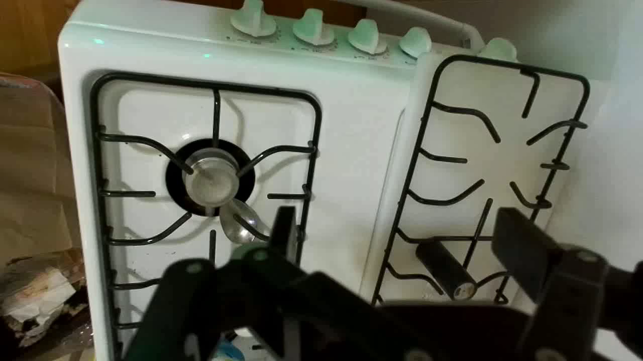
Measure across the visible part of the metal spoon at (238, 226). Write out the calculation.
True size ~ 4.5 cm
Endpoints: (227, 236), (256, 213)
Size in pixels = sqrt((256 - 227)**2 + (236 - 213)**2) = 37 px
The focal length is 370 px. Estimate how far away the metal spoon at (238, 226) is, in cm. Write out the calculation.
Depth = focal length * true size / size in pixels = 370 * 4.5 / 37 = 45.0 cm
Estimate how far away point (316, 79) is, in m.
0.40
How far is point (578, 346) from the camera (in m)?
0.07
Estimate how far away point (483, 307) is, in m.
0.10
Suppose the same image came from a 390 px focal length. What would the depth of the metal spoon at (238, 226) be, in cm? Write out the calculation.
Depth = focal length * true size / size in pixels = 390 * 4.5 / 37 = 47.4 cm
